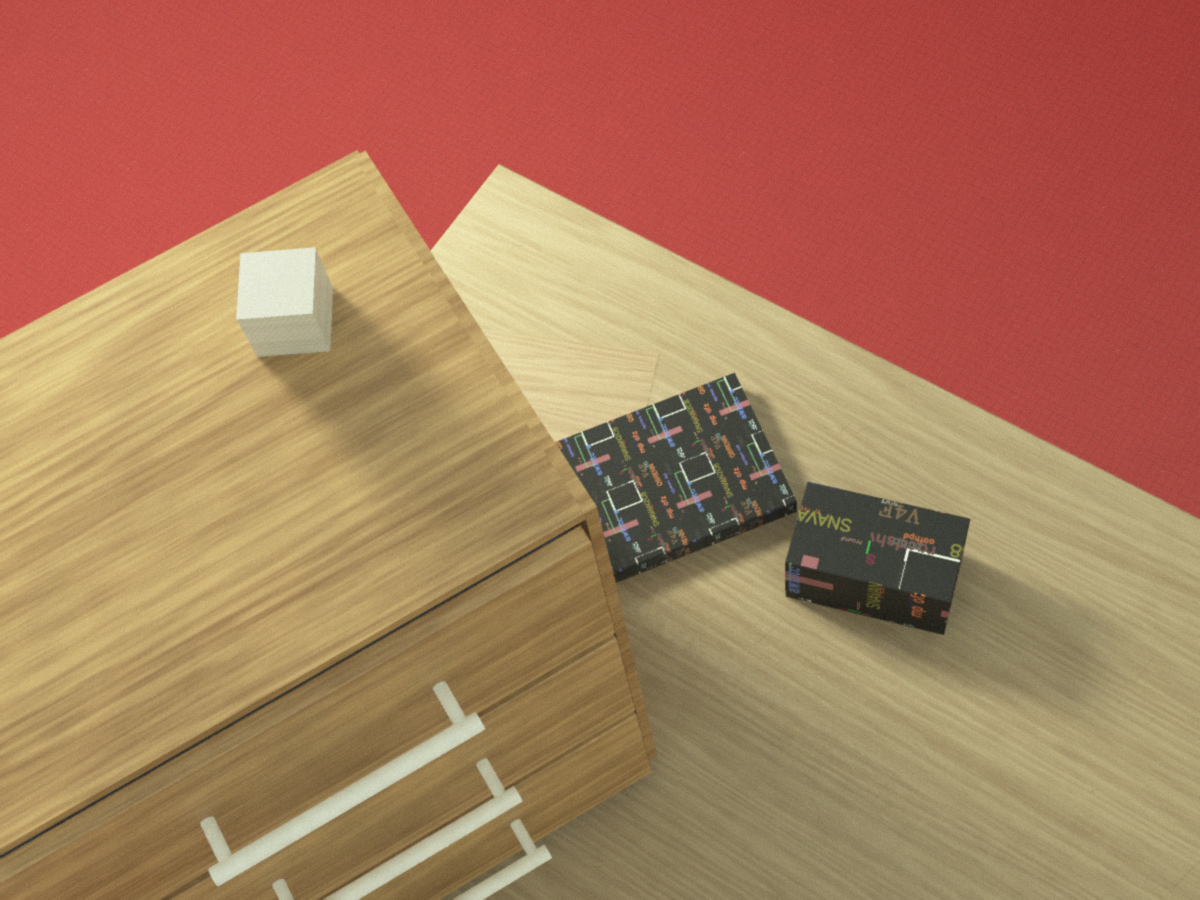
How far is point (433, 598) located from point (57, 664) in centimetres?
20.1

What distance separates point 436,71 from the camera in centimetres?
245.9

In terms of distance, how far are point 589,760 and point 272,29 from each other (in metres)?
1.560

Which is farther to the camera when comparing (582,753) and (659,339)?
(659,339)

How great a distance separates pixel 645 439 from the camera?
4.814 ft

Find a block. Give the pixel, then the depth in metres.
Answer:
[285, 302], 0.985 metres

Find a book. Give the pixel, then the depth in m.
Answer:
(679, 476), 1.450 m

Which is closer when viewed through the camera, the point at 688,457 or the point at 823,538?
the point at 823,538

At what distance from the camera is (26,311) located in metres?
2.353

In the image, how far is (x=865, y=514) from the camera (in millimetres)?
1365

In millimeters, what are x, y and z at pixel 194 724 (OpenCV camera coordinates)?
(-208, 141, 929)

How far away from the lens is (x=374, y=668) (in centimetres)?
94.5

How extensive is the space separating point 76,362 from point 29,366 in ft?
0.090

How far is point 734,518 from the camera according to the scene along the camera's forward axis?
1429 millimetres

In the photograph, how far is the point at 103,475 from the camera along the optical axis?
0.998 m

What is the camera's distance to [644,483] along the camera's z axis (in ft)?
4.758

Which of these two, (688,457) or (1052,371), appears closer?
(688,457)

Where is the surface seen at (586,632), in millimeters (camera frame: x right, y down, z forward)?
(-8, 107, 1063)

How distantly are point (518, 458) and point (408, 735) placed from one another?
0.185 m
